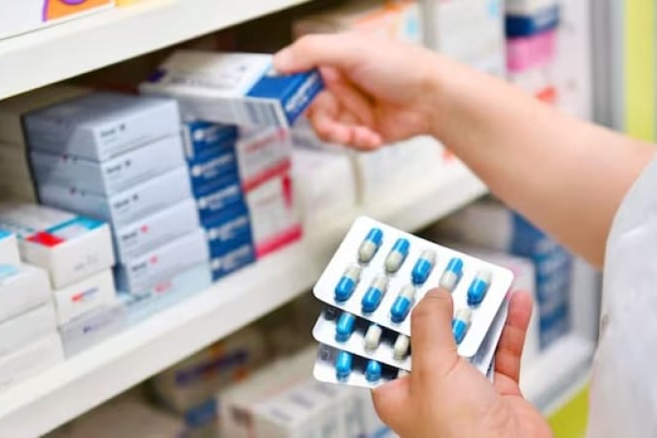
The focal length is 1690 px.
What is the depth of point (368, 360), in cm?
94.0
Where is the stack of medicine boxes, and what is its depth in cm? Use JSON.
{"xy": [126, 185], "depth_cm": 107.3}
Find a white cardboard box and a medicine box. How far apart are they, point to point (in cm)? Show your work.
White cardboard box: at (102, 124), depth ≈ 105.2 cm
Medicine box: at (234, 88), depth ≈ 108.6 cm
Difference in the image plane ≈ 8.5 cm
Depth difference = 108.6 - 105.2 = 3.4 cm
Distance = sqrt(difference in the image plane^2 + depth difference^2) = sqrt(8.5^2 + 3.4^2) = 9.2 cm
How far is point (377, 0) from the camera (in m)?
1.267
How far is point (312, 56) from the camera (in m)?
1.115
